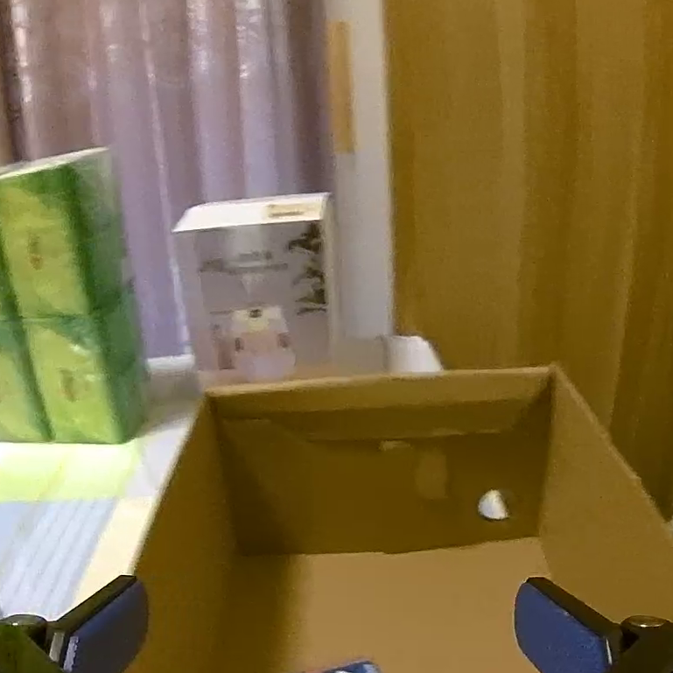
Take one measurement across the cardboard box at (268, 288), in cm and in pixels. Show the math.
Physical size ≈ 13.4 cm
Edges: (183, 296), (331, 283)
Apparent size = √((331 - 183)² + (296 - 283)²) = 149 px
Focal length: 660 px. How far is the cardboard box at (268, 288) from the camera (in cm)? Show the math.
Distance = focal length × physical size / apparent size = 660 × 13.4 / 149 = 59.4 cm
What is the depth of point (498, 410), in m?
0.379
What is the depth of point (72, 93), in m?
1.288
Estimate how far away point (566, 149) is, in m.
0.655
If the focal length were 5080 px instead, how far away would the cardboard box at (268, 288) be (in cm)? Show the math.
Distance = focal length × physical size / apparent size = 5080 × 13.4 / 149 = 456.9 cm
